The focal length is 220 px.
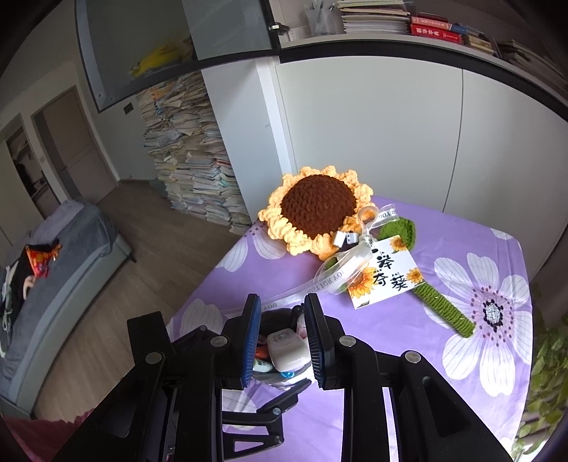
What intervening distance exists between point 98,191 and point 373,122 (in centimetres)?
388.1

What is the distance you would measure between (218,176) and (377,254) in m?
0.979

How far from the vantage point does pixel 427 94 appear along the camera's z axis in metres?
0.352

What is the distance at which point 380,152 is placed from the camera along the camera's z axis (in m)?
0.549

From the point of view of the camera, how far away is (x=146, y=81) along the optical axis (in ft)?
0.830

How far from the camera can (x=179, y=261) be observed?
3.934ft

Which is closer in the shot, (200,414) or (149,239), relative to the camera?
(200,414)

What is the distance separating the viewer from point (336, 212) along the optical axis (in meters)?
0.340

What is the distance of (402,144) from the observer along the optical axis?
0.490 m

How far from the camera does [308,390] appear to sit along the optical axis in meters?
0.216

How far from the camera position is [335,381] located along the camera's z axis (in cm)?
6.8

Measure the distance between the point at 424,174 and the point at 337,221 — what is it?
15.65 inches

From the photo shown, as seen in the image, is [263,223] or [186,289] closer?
[263,223]

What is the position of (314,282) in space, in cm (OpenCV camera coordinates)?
(4.4, 5.4, 29.4)

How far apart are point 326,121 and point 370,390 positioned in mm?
659

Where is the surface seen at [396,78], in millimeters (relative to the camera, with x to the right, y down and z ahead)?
(279, -403, 367)

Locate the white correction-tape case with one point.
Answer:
[286,350]

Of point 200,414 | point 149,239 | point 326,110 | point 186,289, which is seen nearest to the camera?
point 200,414
